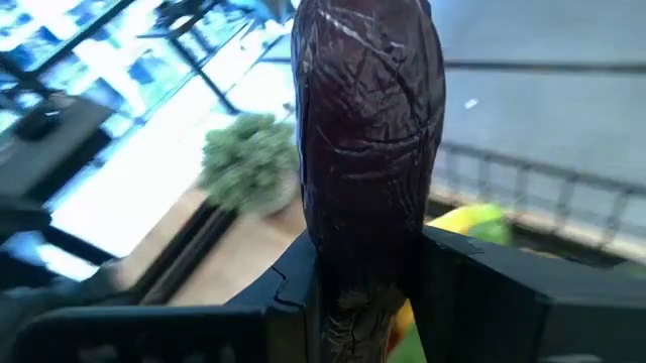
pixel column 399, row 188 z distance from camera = 0.08 metres
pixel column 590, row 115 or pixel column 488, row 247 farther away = pixel column 590, row 115
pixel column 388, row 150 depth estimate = 0.07 metres
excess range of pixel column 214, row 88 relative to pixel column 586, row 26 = 1.10 metres
